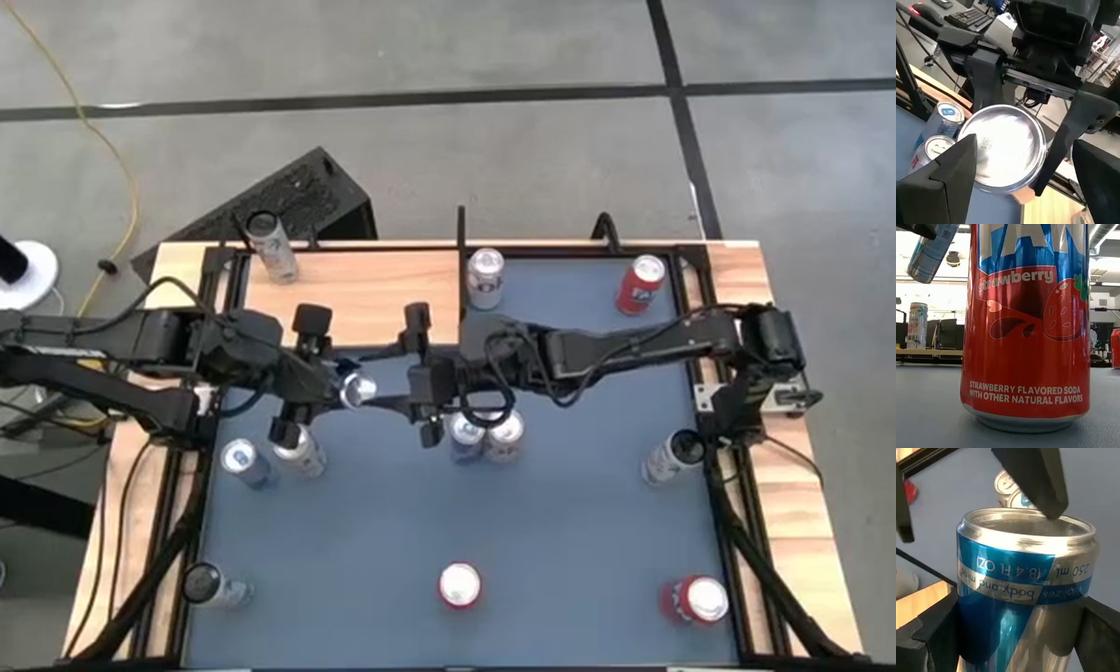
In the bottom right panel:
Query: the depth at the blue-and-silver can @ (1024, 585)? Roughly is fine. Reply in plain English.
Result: About 3 inches from the camera.
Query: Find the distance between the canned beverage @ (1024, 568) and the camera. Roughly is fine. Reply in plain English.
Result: Estimated at 3 inches.
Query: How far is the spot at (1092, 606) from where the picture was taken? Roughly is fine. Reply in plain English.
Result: Close to 3 inches.
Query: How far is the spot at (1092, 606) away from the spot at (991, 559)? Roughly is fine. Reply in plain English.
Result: Looks like 2 inches.
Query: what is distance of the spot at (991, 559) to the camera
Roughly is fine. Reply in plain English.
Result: That's 3 inches.
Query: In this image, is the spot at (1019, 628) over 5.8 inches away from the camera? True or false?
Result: False
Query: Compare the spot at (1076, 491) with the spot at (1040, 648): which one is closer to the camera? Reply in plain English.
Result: The spot at (1040, 648) is closest.
